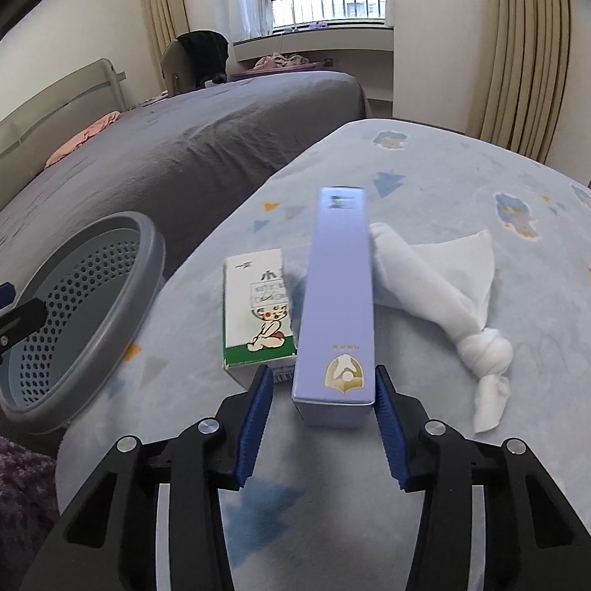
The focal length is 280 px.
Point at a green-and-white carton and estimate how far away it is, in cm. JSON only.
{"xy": [256, 314], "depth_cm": 14.4}
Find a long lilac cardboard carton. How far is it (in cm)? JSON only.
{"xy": [340, 291], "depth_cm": 12.9}
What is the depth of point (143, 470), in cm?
5.8
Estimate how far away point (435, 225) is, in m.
0.22
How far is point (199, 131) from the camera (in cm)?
42.1
